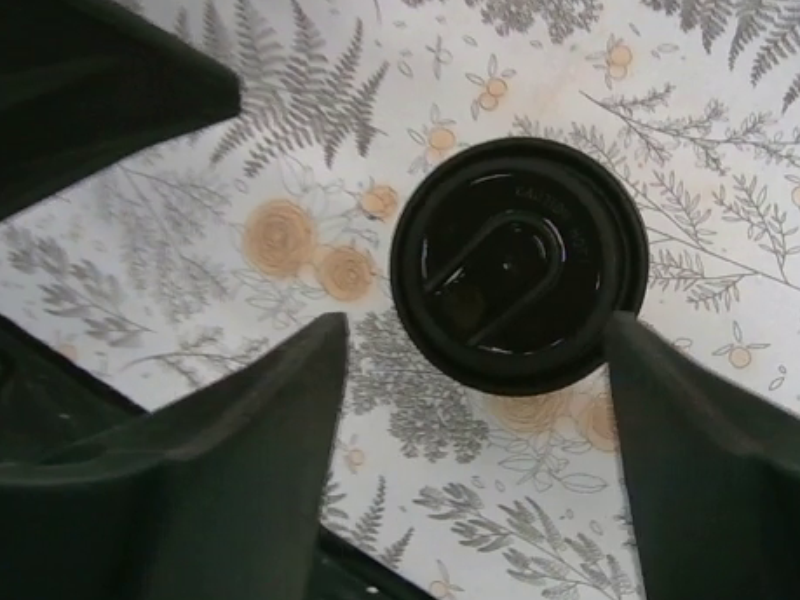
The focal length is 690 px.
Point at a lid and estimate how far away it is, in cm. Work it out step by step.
Pixel: (522, 243)
Edges: (444, 370), (588, 158)
Span in the image = sqrt((588 - 444)^2 + (370 - 158)^2) = 256 px
Real span: about 8.6 cm
Distance from the camera = focal length * real span / span in the image = 690 * 8.6 / 256 = 23.2 cm
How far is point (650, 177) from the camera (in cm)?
31.9
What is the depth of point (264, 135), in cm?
35.8
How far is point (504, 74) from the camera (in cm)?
33.6
